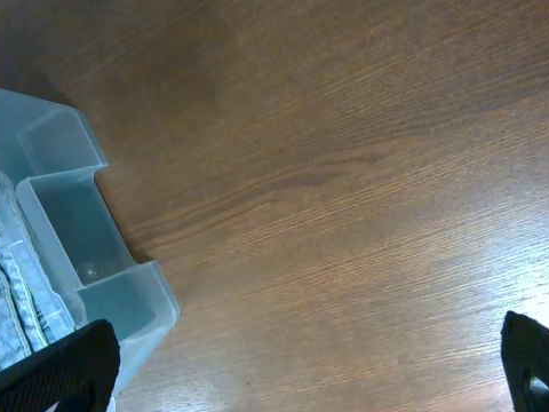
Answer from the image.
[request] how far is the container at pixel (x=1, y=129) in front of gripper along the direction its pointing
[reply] About 25.2 cm, forward only.
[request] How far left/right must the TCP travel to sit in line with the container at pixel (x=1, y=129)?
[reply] It comes to 26.3 cm left.
